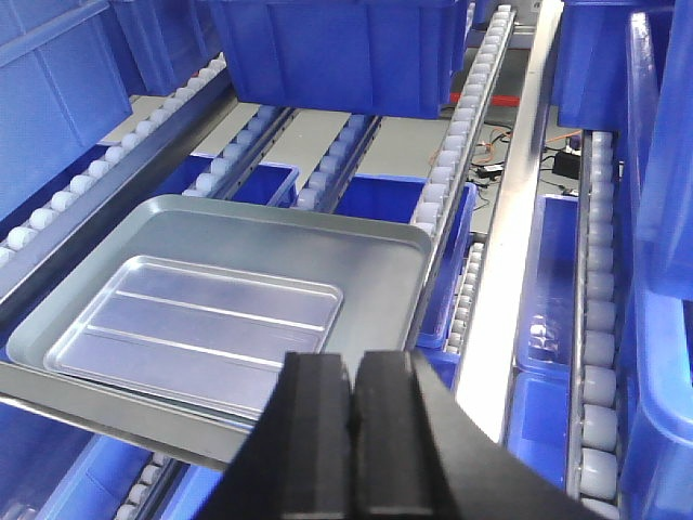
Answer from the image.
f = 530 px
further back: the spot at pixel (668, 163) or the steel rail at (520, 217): The steel rail at (520, 217)
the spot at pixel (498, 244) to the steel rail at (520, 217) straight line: 42 mm
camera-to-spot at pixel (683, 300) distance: 271 mm
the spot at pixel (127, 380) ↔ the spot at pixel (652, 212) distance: 353 mm
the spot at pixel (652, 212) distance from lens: 265 mm
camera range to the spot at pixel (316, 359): 108 mm
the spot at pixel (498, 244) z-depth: 532 mm
